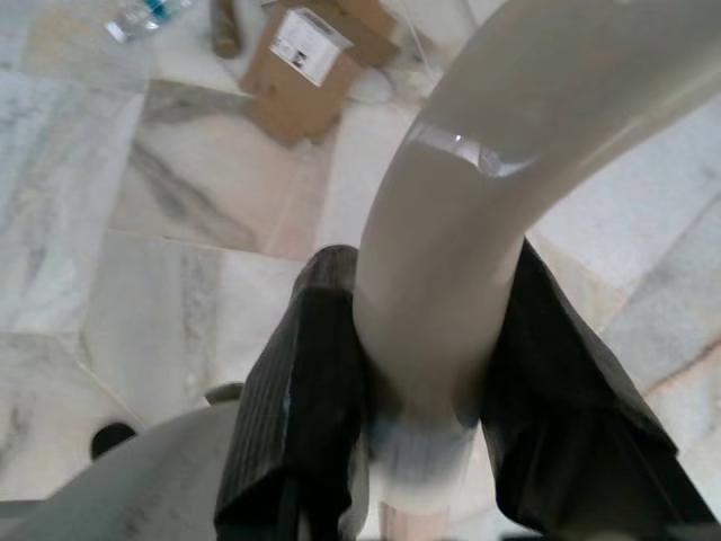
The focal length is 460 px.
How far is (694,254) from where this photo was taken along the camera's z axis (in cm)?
69.1

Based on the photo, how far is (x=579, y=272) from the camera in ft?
2.265

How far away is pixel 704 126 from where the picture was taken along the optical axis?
2.346ft

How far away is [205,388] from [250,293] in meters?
0.152

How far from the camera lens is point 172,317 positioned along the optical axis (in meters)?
0.685

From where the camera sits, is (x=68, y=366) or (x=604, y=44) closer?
(x=604, y=44)

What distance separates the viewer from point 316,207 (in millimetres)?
701

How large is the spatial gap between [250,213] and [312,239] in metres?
0.105

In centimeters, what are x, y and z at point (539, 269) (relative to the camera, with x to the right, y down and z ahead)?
(2.8, 0.1, 7.2)

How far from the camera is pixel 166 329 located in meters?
0.682

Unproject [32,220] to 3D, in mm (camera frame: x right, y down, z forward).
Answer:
(-518, -66, 719)

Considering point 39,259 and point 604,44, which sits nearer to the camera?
point 604,44

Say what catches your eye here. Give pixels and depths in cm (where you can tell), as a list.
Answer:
- bottle (141, 18): 75.5 cm
- cardboard box (310, 56): 66.7 cm
- curved beige handle (507, 170)

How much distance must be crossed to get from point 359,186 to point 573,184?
641 mm

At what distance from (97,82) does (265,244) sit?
0.398 m

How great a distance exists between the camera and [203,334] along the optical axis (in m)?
0.680

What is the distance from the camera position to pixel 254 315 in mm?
681

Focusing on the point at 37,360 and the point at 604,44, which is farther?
the point at 37,360
